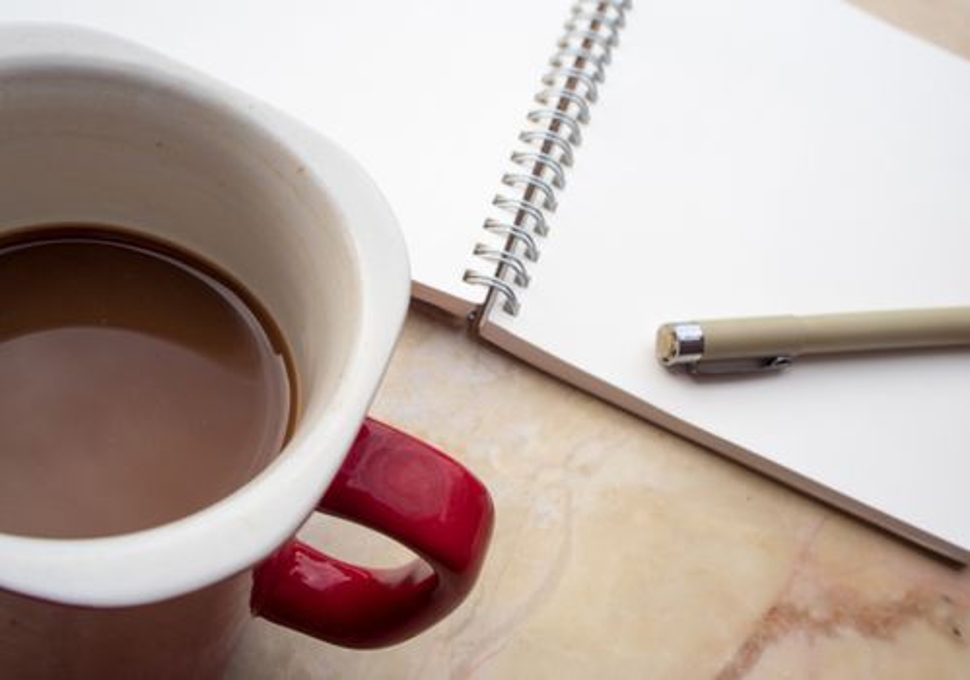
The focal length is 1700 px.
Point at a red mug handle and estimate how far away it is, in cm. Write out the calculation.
Location: (399, 513)
Edge pixels: (298, 630), (463, 469)
Apparent span = √((463 − 298)² + (630 − 469)²) = 231 px
True span ≈ 4.9 cm
Depth = focal length × true span / apparent span = 1700 × 4.9 / 231 = 36.1 cm
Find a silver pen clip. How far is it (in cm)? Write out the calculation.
Location: (737, 366)
Edge pixels: (687, 370), (790, 362)
Apparent span = √((790 − 687)² + (370 − 362)²) = 103 px
True span ≈ 3.1 cm
Depth = focal length × true span / apparent span = 1700 × 3.1 / 103 = 51.2 cm
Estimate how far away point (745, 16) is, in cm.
60.1
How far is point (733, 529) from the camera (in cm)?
48.8
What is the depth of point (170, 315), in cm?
40.6
